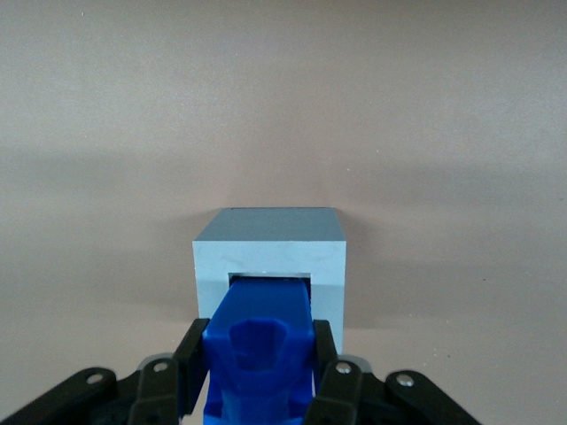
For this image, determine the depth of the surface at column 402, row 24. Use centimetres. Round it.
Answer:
Its depth is about 24 cm.
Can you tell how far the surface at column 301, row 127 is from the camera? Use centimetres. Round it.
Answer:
26 cm or so.
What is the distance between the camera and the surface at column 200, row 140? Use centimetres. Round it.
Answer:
Estimated at 26 cm.
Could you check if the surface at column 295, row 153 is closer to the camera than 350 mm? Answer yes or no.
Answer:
Yes.
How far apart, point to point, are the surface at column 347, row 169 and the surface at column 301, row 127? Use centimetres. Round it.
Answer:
About 5 cm apart.
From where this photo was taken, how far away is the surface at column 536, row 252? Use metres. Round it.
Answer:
I'd estimate 0.28 m.
